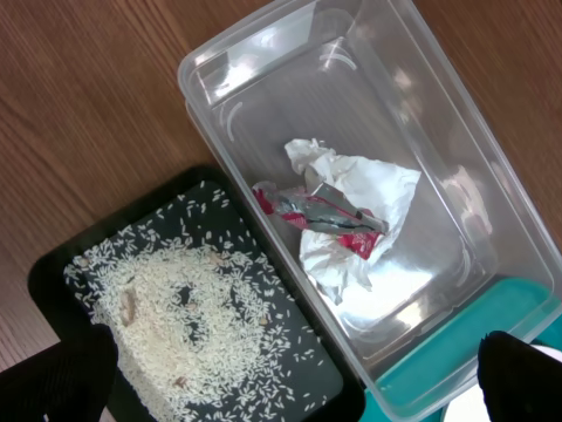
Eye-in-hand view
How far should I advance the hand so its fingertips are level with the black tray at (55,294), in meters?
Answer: 0.201
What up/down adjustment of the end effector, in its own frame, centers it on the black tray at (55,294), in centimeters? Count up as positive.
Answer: -14.4
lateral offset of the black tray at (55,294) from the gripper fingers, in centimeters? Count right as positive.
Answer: -22.0
